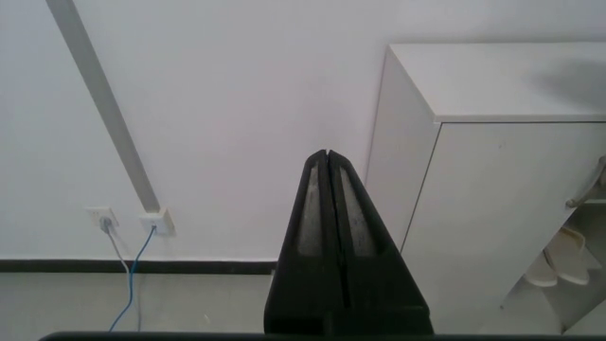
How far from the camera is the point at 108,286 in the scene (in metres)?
0.849

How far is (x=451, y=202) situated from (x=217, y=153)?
1.437 feet

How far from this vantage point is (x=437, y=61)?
41.6 centimetres

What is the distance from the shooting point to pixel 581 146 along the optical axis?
0.327m

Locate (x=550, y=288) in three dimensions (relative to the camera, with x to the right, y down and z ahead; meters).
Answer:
(0.562, 0.255, 0.678)

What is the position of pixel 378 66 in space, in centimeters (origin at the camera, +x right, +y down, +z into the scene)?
(13.1, -18.1, 51.4)

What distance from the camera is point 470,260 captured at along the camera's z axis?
460 millimetres

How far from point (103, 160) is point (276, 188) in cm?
36.2

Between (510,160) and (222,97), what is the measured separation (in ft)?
1.451

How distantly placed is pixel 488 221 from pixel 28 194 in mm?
912

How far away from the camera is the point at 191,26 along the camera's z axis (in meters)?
0.473

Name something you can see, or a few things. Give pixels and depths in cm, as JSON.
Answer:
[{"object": "cabinet", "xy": [512, 189], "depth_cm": 36.6}]

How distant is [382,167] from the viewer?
0.526m

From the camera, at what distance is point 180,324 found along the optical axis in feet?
2.573

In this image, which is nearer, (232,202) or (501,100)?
(501,100)

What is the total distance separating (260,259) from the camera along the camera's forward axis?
33.25 inches

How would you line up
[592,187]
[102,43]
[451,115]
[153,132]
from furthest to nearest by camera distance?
[153,132] > [102,43] > [592,187] > [451,115]
